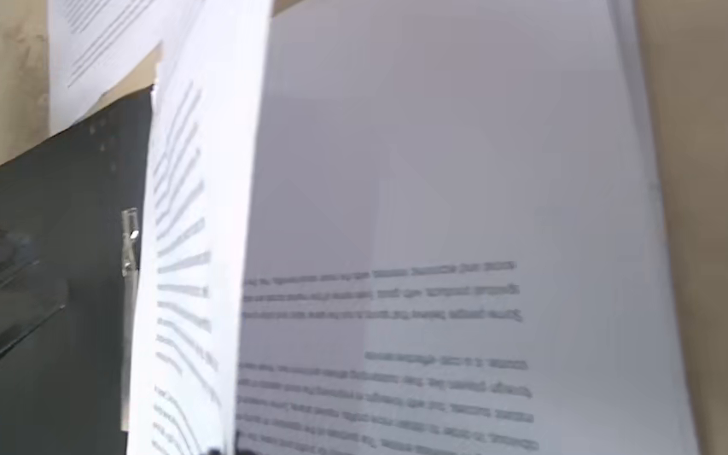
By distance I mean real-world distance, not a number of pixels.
The direct distance between pixel (x=575, y=363) and pixel (x=669, y=397) works out to 2.1 cm.
The distance from the camera to pixel (x=513, y=413) is 18.3 cm.
Pixel (x=677, y=97) appears at a camera distance of 16.5 cm.
The scene depth at pixel (x=575, y=363) is 17.5 cm.
From the look of it, pixel (x=117, y=23) is 34.1 cm from the camera.
